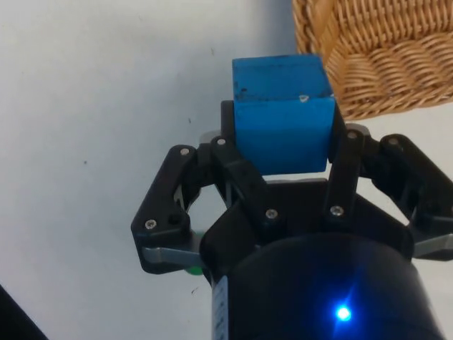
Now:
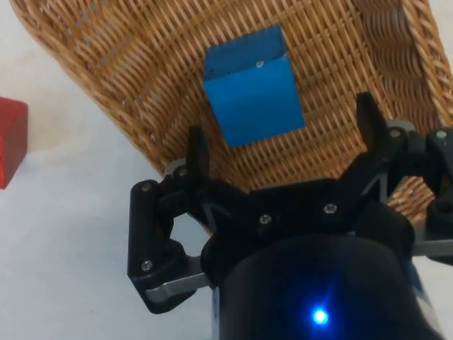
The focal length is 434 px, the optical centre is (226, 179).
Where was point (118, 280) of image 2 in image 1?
[132, 123]
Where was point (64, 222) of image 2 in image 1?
[98, 18]
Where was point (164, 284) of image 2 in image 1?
moved
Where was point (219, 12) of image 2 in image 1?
out of view
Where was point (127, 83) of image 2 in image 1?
out of view
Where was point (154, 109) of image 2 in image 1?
out of view
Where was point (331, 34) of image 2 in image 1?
out of view
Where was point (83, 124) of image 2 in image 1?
out of view
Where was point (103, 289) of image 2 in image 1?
[110, 131]
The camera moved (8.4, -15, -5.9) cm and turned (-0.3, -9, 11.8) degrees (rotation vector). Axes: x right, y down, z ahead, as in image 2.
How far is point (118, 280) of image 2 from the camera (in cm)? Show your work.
Same point in image 1: (132, 123)
Lens distortion: small
Without the rotation = (132, 123) rotated by (0.3, 9, -11.8) degrees = (192, 135)
Disparity in y = 135 − 280 = -145 px
Pixels from centre = 135 − 179 = -44 px
Depth = (focal length × move down − pixels from centre × move ahead) ÷ disparity = (434 × (-15) − (-44) × (-5.9)) ÷ (-145) = (-6510 − 259.6) ÷ (-145) = -6769.6 ÷ (-145) = 46.7 cm
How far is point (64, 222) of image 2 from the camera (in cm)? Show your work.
Same point in image 1: (98, 18)
Lens distortion: small
Without the rotation = (98, 18) rotated by (0.3, 9, -11.8) degrees = (140, 43)
Disparity in y = 43 − 222 = -179 px
Pixels from centre = 43 − 179 = -136 px
Depth = (focal length × move down − pixels from centre × move ahead) ÷ disparity = (434 × (-15) − (-136) × (-5.9)) ÷ (-179) = (-6510 − 802.4) ÷ (-179) = -7312.4 ÷ (-179) = 40.9 cm
